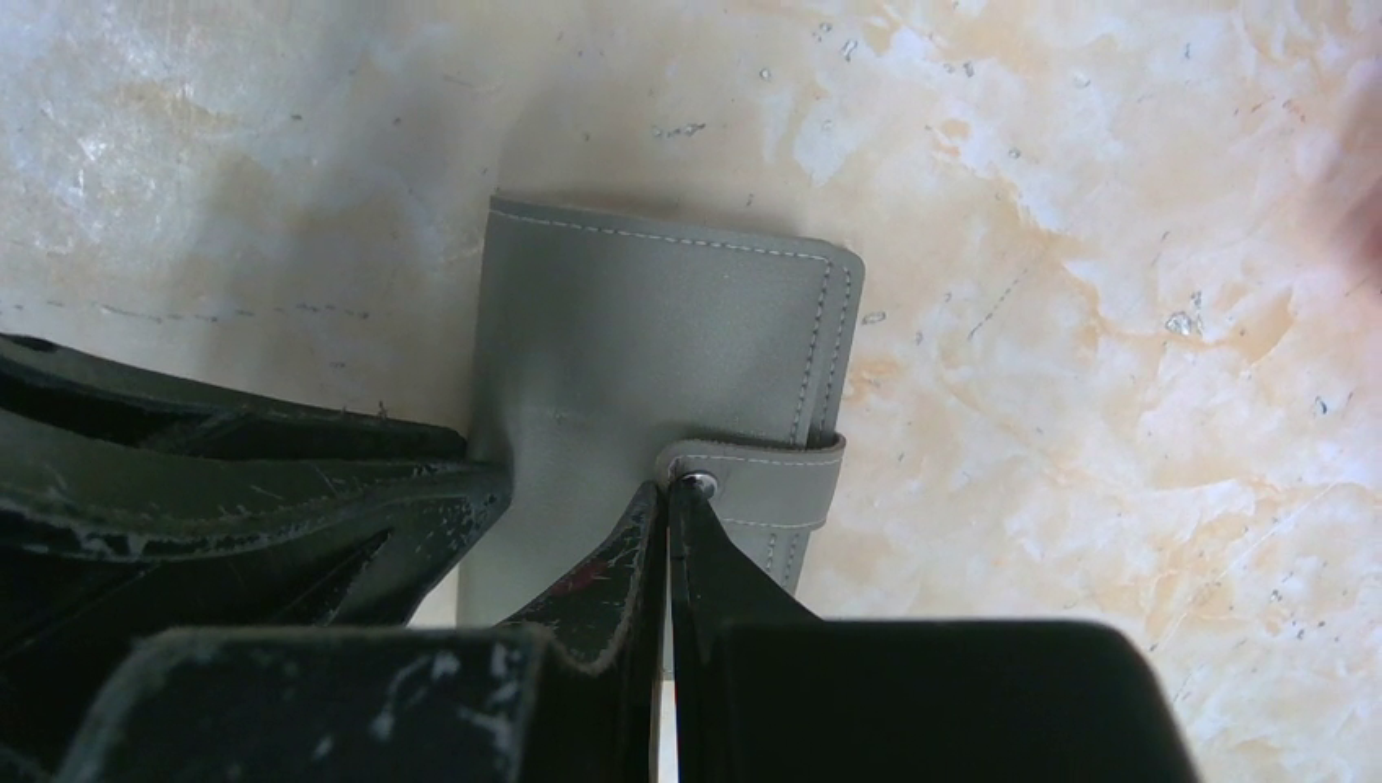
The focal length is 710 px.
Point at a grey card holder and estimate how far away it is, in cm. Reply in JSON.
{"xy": [668, 330], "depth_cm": 14.7}
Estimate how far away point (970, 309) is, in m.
0.171
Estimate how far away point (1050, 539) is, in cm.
19.5
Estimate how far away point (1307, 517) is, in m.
0.210
